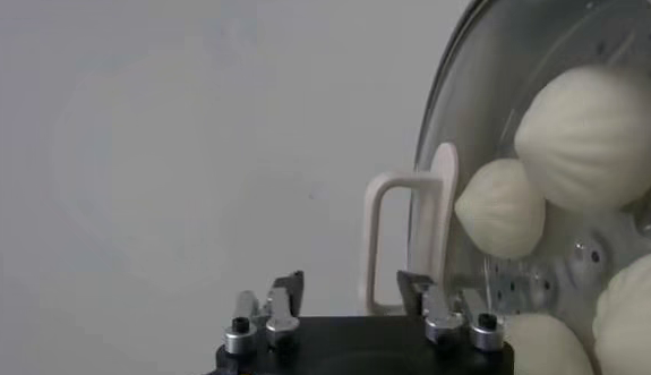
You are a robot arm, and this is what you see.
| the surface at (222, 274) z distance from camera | 56.7 cm. |
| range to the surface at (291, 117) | 53.9 cm. |
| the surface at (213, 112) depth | 53.3 cm. |
